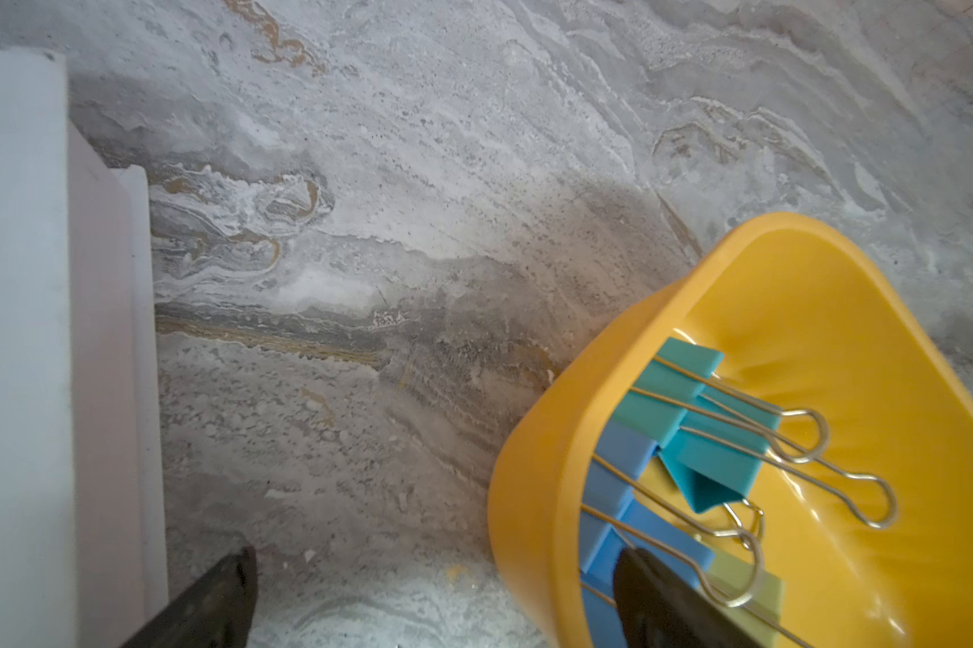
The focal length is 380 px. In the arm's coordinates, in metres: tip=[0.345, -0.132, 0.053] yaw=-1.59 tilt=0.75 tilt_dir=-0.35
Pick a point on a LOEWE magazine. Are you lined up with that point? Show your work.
LOEWE magazine: pixel (5, 295)
Going straight down, the gripper lands at: (405, 526)
Error right in the image ≈ -0.093 m
Error up in the image ≈ 0.055 m
Image right, in the arm's axes = (cos(yaw), sin(yaw)) = (cos(-1.59), sin(-1.59)) = (-0.019, -1.000)
Image up, in the arm's axes = (-sin(yaw), cos(yaw)) = (1.000, -0.019)
Move = error right × image right + error up × image up = -0.093 × (-0.019, -1.000) + 0.055 × (1.000, -0.019) = (0.057, 0.092) m
New position = tip + move = (0.345, -0.132) + (0.057, 0.092) = (0.402, -0.040) m
Distance to move = √(0.057² + 0.092²) = 0.108 m
Lined up (within 0.02 m)? 0.108 ≥ 0.02, so no
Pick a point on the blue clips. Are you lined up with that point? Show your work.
Blue clips: pixel (613, 466)
Going straight down, the gripper lands at: (405, 526)
Error right in the image ≈ 0.068 m
Error up in the image ≈ 0.019 m
Image right, in the arm's axes = (cos(yaw), sin(yaw)) = (cos(-1.59), sin(-1.59)) = (-0.019, -1.000)
Image up, in the arm's axes = (-sin(yaw), cos(yaw)) = (1.000, -0.019)
Move = error right × image right + error up × image up = 0.068 × (-0.019, -1.000) + 0.019 × (1.000, -0.019) = (0.018, -0.068) m
New position = tip + move = (0.345, -0.132) + (0.018, -0.068) = (0.363, -0.200) m
Distance to move = √(0.018² + (-0.068)²) = 0.070 m
Lined up (within 0.02 m)? 0.070 ≥ 0.02, so no
